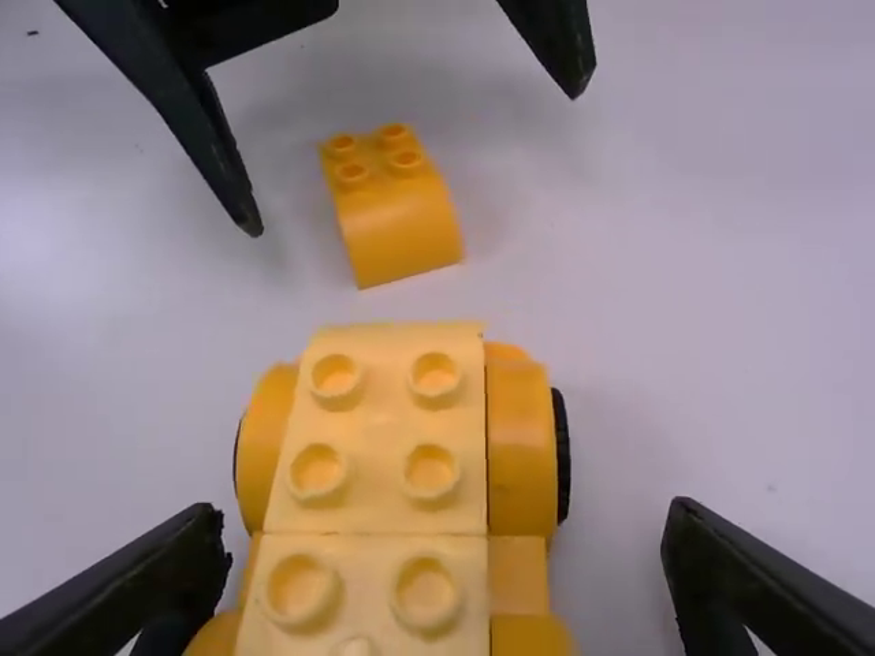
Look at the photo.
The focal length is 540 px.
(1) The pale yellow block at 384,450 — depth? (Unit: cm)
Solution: It's about 8.0 centimeters away.
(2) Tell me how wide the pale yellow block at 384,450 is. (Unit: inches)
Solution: Best guess: 1.2 inches.
